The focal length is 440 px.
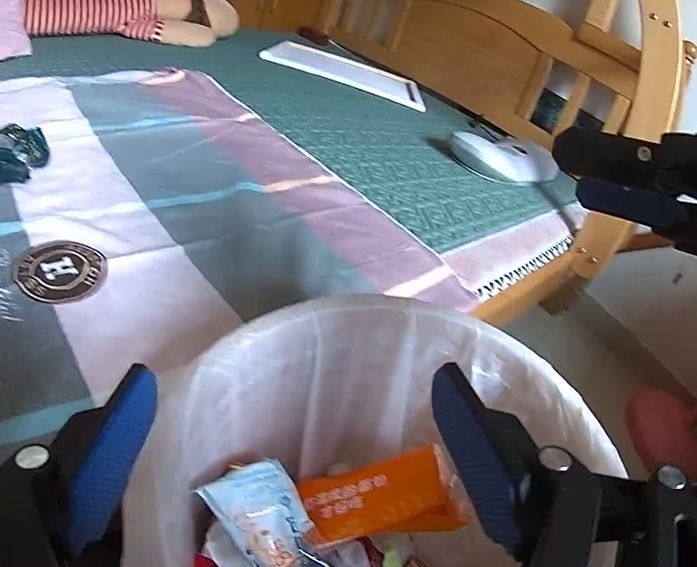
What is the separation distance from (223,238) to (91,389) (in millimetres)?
208

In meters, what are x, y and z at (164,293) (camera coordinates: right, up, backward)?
(-0.145, -0.009, -0.331)

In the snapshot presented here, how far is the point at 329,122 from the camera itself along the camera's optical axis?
81.7 centimetres

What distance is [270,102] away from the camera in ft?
2.658

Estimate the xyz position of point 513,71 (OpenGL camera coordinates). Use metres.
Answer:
(0.550, 0.663, -1.236)

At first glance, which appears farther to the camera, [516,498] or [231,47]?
[231,47]

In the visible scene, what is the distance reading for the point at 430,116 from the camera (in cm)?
117.0

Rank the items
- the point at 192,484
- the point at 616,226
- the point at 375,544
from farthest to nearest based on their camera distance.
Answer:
the point at 616,226
the point at 375,544
the point at 192,484

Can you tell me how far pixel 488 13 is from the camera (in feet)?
4.021

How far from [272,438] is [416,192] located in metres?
0.490

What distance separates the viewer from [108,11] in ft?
2.874

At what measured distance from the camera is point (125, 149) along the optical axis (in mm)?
479

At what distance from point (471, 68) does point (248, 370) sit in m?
1.424

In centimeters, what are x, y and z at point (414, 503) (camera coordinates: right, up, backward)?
(4.5, -14.0, -25.8)

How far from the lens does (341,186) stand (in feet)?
1.939

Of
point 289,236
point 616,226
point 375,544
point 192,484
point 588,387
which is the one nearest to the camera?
point 192,484

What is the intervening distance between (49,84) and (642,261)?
160.4cm

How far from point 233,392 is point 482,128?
3.982ft

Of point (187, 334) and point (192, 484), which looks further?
point (187, 334)

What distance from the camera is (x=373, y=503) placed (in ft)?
0.867

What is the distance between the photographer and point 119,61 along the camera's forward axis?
76.4cm

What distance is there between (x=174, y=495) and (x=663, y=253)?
57.60 inches

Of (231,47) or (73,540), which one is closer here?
(73,540)
